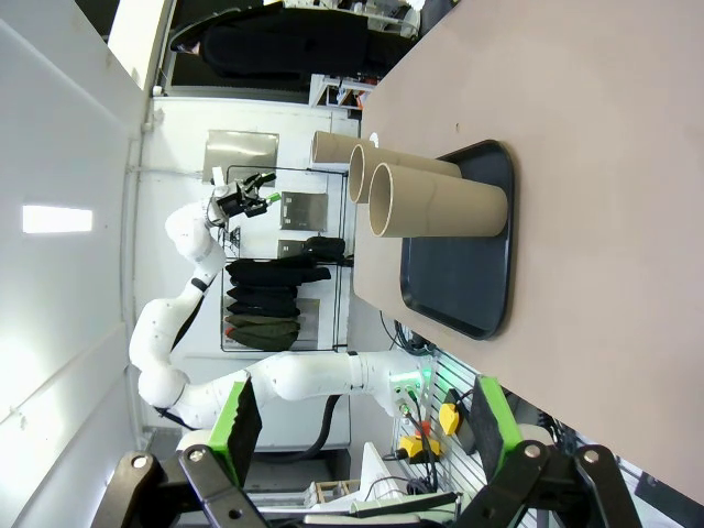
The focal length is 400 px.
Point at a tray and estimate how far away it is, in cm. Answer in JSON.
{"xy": [453, 275], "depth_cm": 60.2}
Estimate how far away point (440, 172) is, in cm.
55.8
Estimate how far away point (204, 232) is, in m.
1.002
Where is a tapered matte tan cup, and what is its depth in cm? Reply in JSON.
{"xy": [414, 202], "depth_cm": 41.9}
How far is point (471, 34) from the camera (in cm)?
53.3
